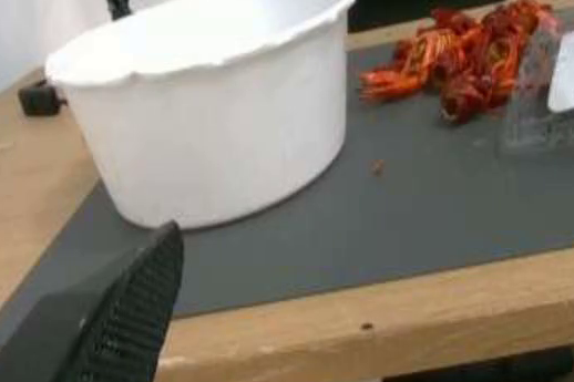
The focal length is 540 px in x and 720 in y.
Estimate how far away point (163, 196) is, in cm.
35.1
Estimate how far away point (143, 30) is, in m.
0.48
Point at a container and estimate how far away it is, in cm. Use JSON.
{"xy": [205, 97], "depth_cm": 32.0}
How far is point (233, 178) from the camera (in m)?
0.35
